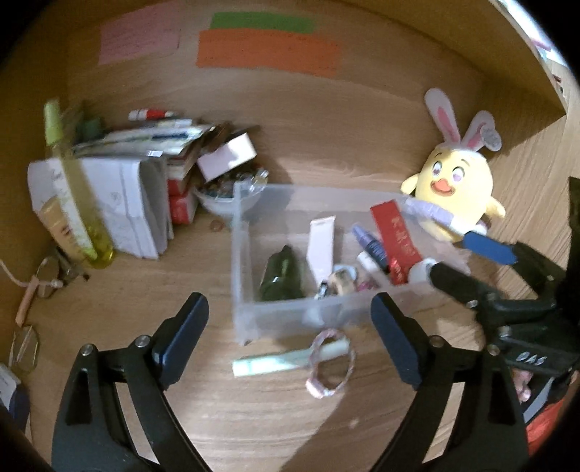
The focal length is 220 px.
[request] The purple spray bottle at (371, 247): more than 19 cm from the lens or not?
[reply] Yes.
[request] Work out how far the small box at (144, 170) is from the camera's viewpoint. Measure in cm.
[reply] 18.0 cm.
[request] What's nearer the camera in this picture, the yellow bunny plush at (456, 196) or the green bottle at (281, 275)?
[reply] The green bottle.
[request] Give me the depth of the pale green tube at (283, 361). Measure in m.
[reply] 0.171 m.
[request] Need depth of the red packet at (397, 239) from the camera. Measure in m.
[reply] 0.257 m.
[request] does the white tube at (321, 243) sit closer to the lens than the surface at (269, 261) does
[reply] No.
